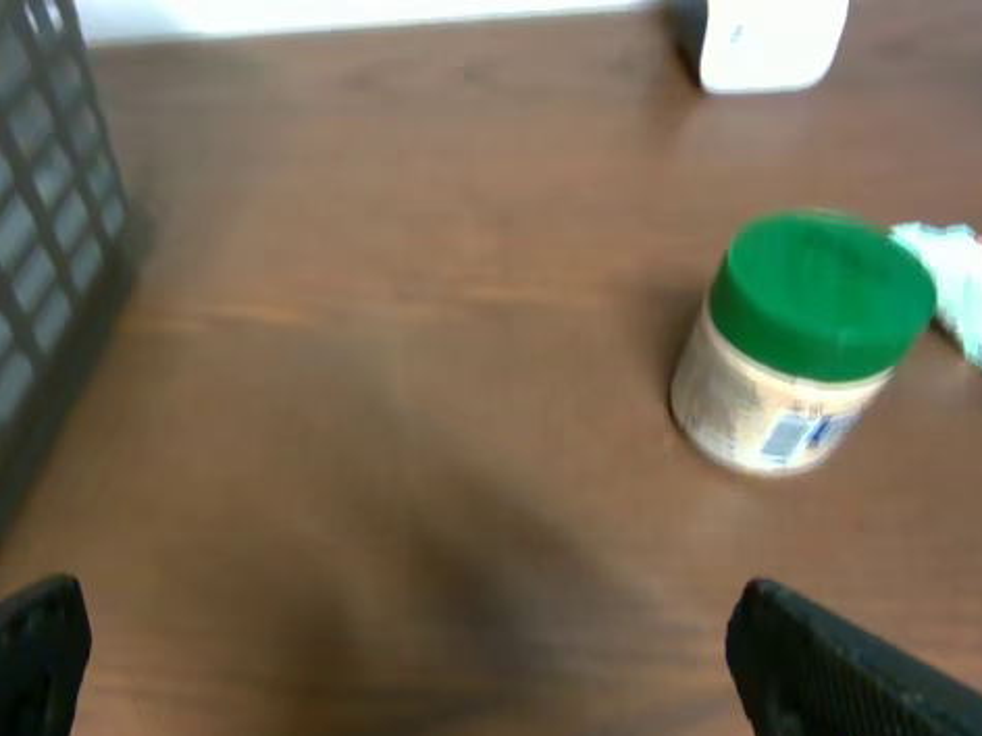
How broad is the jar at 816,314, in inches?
Maybe 2.6 inches.
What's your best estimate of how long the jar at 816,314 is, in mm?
Maybe 102 millimetres.
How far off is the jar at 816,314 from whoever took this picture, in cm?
I'd say 21.4 centimetres.
